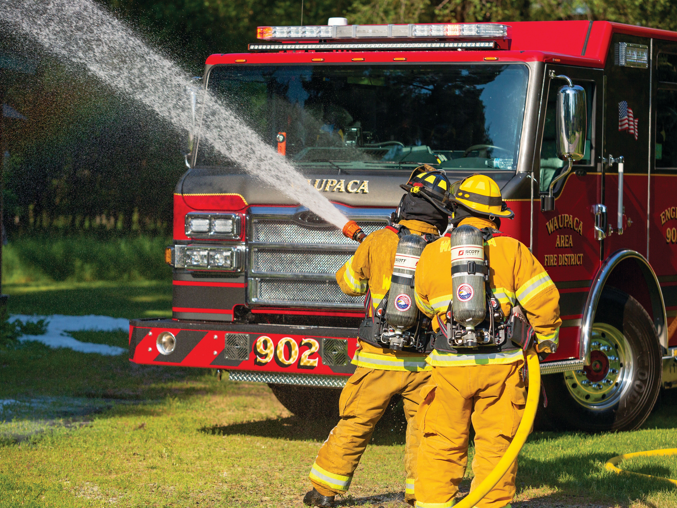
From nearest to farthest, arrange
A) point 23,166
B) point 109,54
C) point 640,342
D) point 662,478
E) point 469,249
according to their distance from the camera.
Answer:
point 469,249 → point 662,478 → point 640,342 → point 109,54 → point 23,166

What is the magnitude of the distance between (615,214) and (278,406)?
426 centimetres

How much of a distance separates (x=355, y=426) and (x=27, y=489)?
2122mm

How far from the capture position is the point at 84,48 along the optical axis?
907 inches

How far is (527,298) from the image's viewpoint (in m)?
8.69

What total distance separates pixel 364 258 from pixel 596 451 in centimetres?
351

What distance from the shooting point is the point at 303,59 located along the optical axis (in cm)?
1341

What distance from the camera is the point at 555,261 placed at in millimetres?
12676

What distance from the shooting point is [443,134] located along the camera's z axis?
12873 millimetres

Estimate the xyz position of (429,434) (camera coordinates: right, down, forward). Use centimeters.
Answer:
(41, 81, 884)

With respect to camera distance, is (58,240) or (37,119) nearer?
(37,119)

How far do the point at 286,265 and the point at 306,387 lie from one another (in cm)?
288

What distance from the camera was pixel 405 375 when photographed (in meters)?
10.0

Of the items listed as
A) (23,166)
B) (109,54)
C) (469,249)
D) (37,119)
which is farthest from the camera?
(23,166)

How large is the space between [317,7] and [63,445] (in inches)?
1071

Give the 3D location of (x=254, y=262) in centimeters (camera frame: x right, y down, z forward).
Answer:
(-56, 6, 1305)

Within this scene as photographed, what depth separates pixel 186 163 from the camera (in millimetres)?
13980

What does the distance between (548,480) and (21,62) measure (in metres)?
16.8

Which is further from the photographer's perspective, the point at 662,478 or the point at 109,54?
the point at 109,54

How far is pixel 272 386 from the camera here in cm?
1549

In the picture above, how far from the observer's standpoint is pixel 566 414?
13730 mm

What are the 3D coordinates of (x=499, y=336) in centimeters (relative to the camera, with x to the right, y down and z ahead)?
(71, 36, 865)
